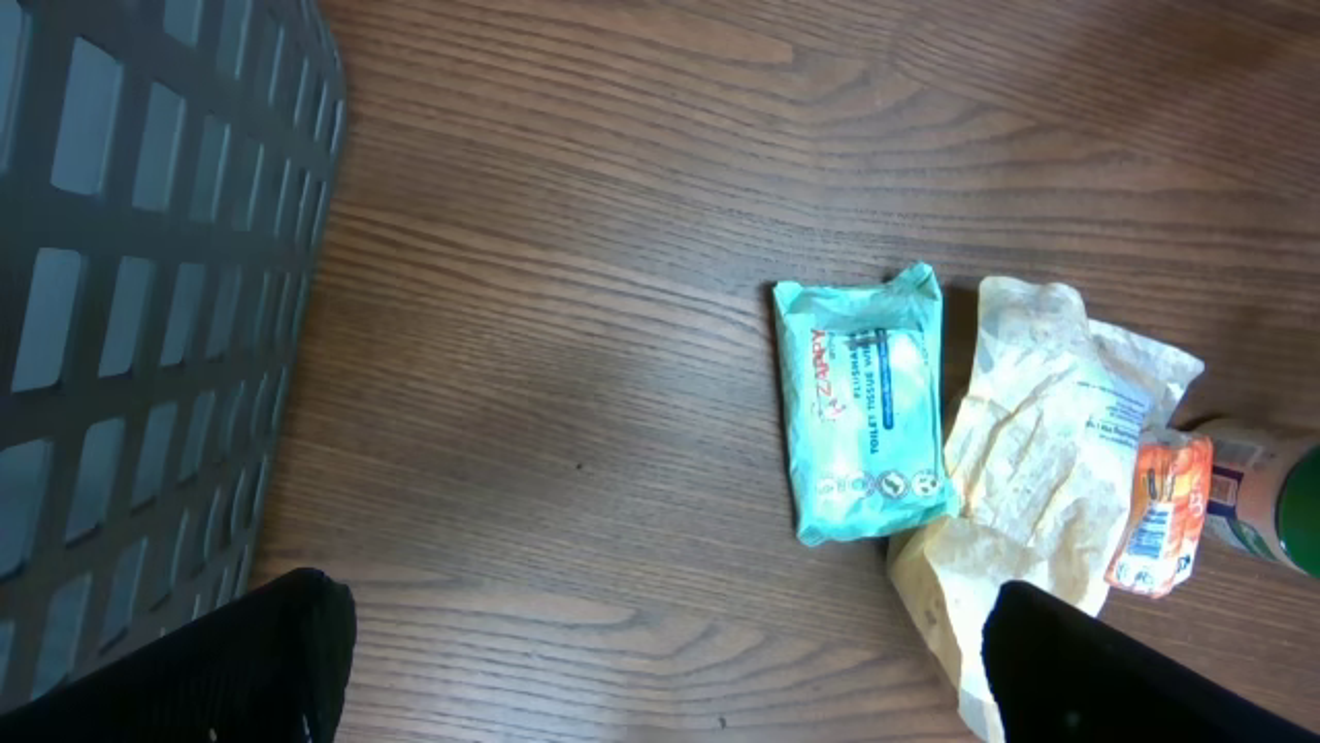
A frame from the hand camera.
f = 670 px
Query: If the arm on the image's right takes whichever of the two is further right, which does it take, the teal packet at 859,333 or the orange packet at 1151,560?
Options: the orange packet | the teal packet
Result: the orange packet
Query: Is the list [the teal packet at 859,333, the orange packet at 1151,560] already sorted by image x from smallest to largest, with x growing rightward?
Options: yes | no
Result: yes
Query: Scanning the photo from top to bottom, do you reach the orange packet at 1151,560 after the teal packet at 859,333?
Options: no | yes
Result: yes
